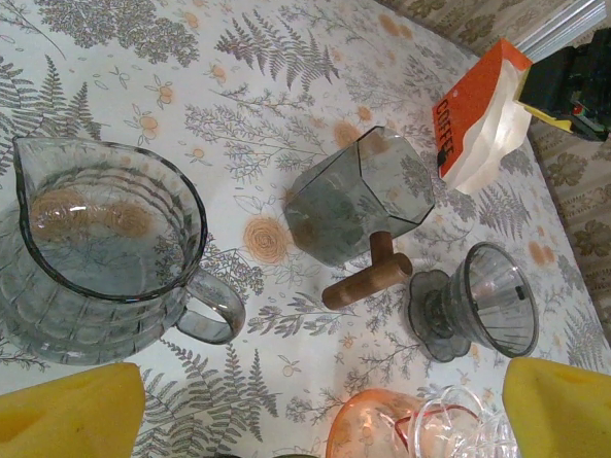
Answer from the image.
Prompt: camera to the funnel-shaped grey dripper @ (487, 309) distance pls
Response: approximately 398 mm

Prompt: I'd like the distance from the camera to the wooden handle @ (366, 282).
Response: approximately 289 mm

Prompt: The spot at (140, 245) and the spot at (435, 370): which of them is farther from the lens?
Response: the spot at (435, 370)

